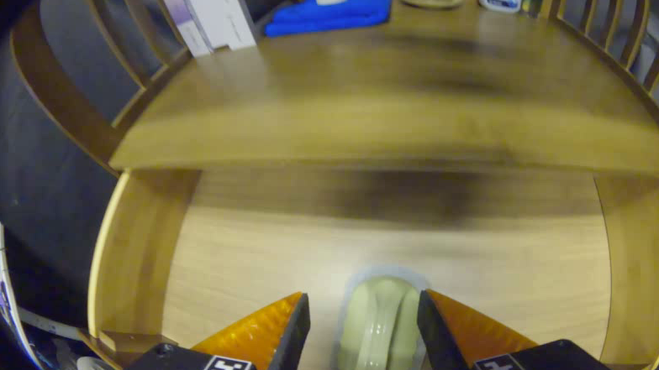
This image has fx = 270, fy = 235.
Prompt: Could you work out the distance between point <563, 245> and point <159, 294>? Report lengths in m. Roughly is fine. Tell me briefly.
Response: As the crow flies, point <563, 245> to point <159, 294> is 0.44 m.

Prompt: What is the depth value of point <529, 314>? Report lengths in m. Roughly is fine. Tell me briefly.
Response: Looking through the camera, point <529, 314> is about 0.16 m away.

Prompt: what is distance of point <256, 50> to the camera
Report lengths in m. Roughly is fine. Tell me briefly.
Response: The camera sees point <256, 50> at a depth of 0.25 m.

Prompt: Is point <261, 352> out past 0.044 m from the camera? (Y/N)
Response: Y.

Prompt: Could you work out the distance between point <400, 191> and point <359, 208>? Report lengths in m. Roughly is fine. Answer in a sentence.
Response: The actual distance between point <400, 191> and point <359, 208> is close to 0.04 m.

